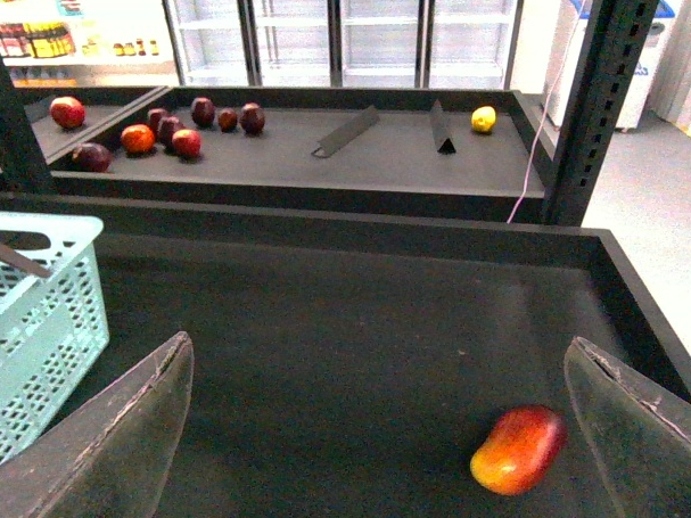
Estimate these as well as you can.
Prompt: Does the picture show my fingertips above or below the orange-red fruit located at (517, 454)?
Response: The fingertips appear above the orange-red fruit located at (517, 454) in the picture.

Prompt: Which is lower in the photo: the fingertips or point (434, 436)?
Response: In the photo, point (434, 436) appears lower than the fingertips.

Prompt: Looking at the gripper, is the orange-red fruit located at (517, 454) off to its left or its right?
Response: right

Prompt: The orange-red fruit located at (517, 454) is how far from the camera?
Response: Maybe 44.1 cm.

